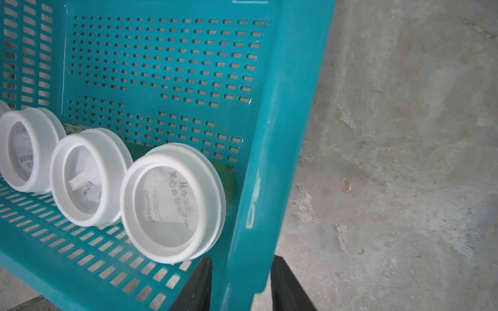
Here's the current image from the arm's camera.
Query: Quick check: width of the yogurt cup at (x=173, y=199)? Give it in metres. Just the number.
Result: 0.079
Query: The yogurt cup at (x=173, y=199) is how far from the camera? Give it in metres. Just the number.
Result: 0.123
Query: Let me know the depth of the teal basket. Give it in metres. Just the number.
Result: 0.191
